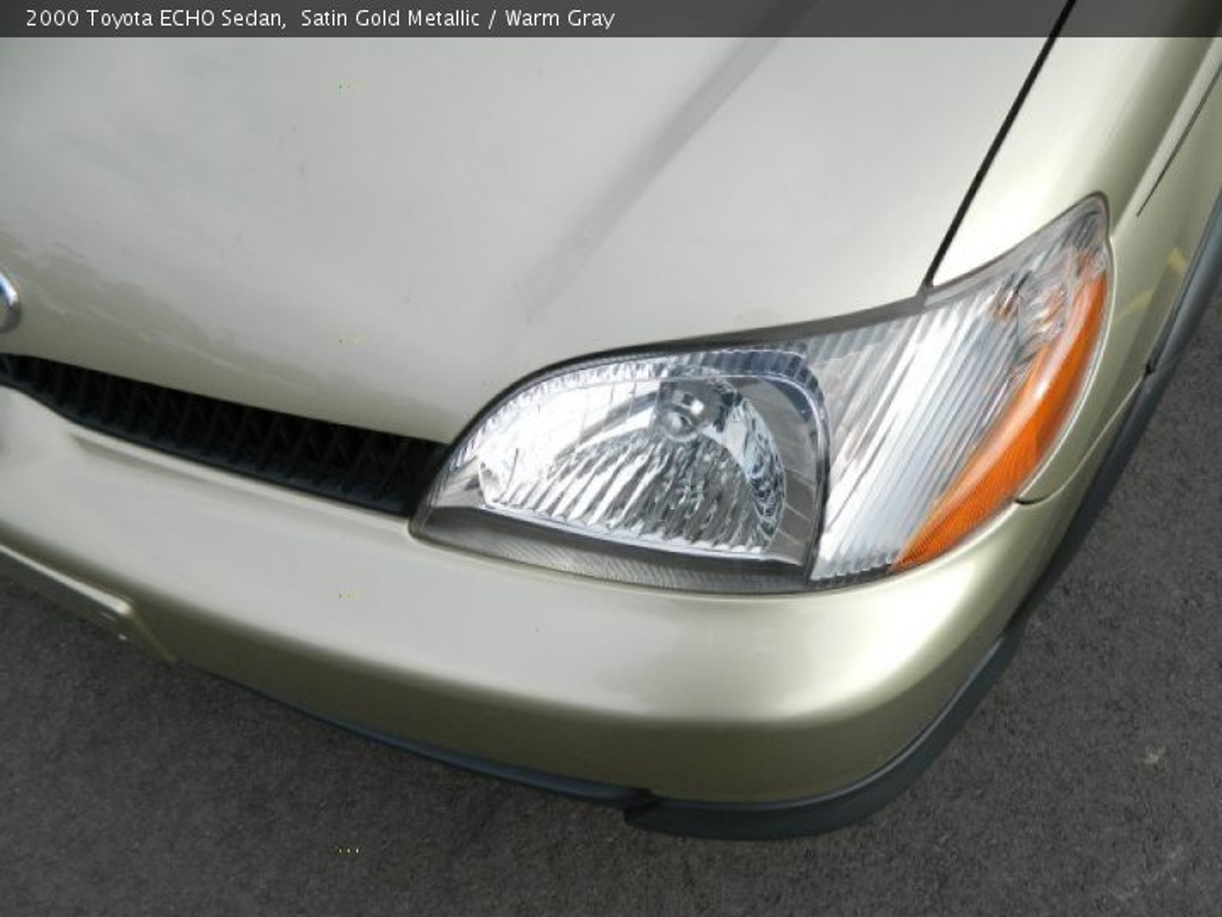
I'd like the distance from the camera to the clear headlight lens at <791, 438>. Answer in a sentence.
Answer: That's 120 cm.
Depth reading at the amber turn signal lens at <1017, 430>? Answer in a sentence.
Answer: It's about 122 cm away.
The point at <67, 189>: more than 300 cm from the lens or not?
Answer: no
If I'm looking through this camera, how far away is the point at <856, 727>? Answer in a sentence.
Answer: The depth is 122 cm.
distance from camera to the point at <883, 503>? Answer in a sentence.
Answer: The camera is 120 cm from the point at <883, 503>.
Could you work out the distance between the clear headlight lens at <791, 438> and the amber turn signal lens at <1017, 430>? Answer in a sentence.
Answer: They're about 15 cm apart.
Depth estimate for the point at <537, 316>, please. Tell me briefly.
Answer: Roughly 120 cm from the viewpoint.
